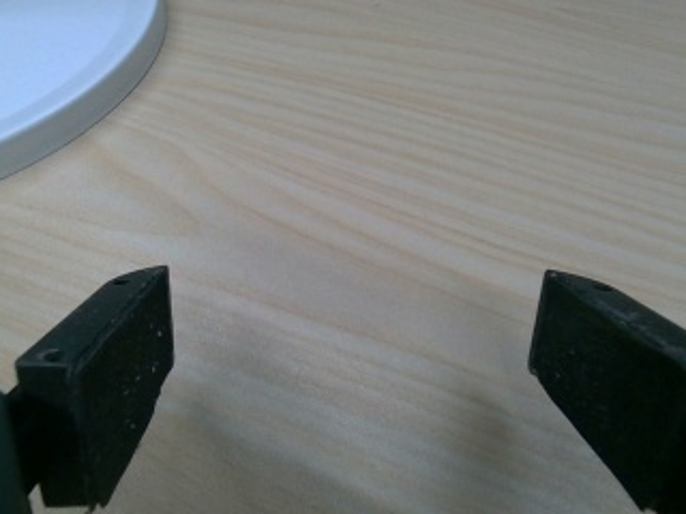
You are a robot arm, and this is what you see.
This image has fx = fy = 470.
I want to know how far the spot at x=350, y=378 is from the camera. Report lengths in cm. 11.4 cm
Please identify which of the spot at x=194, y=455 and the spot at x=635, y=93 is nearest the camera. the spot at x=194, y=455
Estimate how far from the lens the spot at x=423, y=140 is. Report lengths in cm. 16.7 cm
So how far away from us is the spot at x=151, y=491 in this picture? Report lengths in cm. 9.5 cm
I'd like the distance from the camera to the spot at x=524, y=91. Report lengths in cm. 19.0 cm
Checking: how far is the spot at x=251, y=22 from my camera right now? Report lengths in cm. 20.2 cm
